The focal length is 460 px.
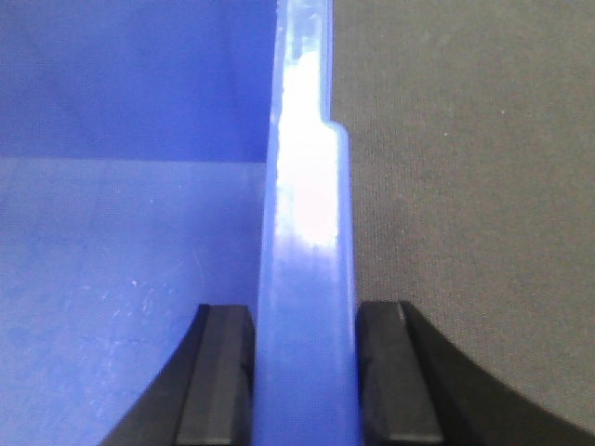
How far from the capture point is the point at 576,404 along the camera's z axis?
0.300m

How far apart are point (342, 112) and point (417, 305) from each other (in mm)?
183

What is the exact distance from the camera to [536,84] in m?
0.438

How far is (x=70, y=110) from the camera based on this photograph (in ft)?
0.915

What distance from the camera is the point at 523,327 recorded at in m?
0.325

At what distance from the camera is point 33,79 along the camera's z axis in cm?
25.1

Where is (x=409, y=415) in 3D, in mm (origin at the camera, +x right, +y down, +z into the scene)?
(19, 35, 80)

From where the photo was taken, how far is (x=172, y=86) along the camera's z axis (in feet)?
0.840

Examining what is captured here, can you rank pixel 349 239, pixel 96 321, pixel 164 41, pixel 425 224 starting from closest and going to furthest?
pixel 349 239
pixel 164 41
pixel 96 321
pixel 425 224

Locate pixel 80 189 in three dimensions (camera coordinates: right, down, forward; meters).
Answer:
(-0.149, -0.014, 0.318)

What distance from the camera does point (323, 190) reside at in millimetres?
117

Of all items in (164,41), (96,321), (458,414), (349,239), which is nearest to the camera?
(458,414)

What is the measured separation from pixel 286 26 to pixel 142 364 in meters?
0.203

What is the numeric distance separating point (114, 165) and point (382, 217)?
203 mm

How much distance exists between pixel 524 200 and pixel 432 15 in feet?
0.743

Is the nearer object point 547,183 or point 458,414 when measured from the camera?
point 458,414

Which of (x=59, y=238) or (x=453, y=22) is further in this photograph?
(x=453, y=22)

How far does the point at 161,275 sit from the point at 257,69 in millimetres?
140

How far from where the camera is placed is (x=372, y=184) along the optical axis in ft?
1.247

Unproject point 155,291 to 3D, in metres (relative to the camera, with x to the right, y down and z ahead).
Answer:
(-0.087, 0.050, 0.283)

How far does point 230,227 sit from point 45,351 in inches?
5.04

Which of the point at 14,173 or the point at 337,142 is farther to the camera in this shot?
the point at 14,173

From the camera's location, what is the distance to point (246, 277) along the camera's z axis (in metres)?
0.292
